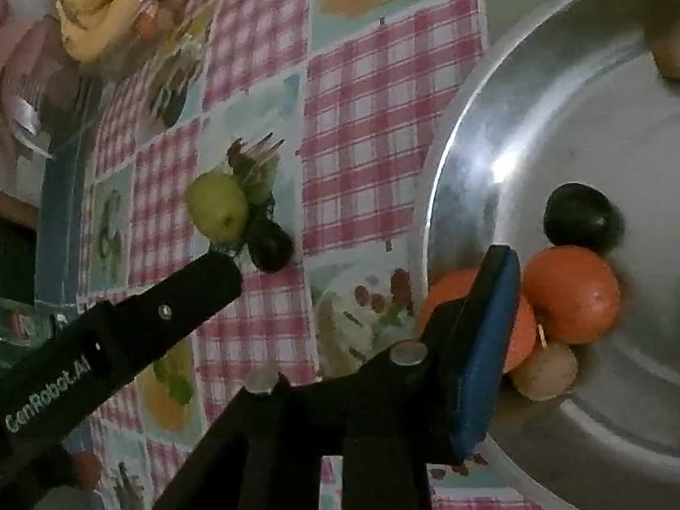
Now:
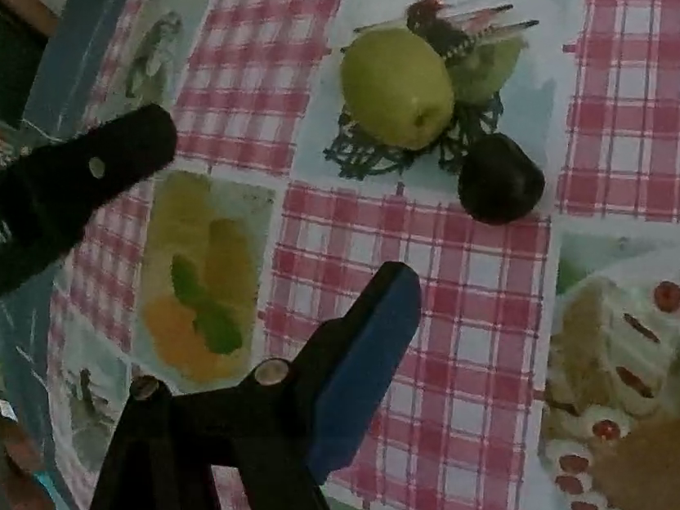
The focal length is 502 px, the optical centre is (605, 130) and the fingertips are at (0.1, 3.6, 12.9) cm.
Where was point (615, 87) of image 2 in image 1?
[320, 170]
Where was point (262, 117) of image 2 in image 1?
[174, 245]
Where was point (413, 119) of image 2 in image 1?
[222, 224]
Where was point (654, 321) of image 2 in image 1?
[358, 313]
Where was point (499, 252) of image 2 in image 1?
[284, 290]
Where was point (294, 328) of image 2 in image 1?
[213, 370]
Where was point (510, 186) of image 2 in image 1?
[269, 249]
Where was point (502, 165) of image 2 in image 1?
[262, 237]
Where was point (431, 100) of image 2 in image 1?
[228, 210]
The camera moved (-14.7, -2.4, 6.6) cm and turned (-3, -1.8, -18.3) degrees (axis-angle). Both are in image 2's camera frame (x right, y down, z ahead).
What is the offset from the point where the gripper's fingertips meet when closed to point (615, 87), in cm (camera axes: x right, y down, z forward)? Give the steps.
Match in image 1: (320, 170)
Lens distortion: too large to triangulate
Estimated depth ≈ 17.7 cm
Right of the camera = (x − centre x) × depth / focal length = (615 − 605) × 17.7 / 502 = 0.4 cm
Down from the camera = (y − centre y) × depth / focal length = (87 − 130) × 17.7 / 502 = -1.5 cm
From the fingertips = (right, down, depth) − fingertips = (0.4, -1.5, 17.7) − (0.1, 3.6, 12.9) = (0.3, -5.1, 4.8) cm
Would the fingertips close on that exact spot? no
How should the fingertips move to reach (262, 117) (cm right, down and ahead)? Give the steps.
Match in image 1: (174, 245)
Lens distortion: too large to triangulate
Estimated depth ≈ 19.8 cm
Right of the camera ≈ -16.3 cm
Down from the camera ≈ -0.6 cm
From the fingertips = (right, down, depth) − fingertips = (-16.3, -0.6, 19.8) − (0.1, 3.6, 12.9) = (-16.4, -4.2, 6.9) cm
Would the fingertips close on that exact spot? no
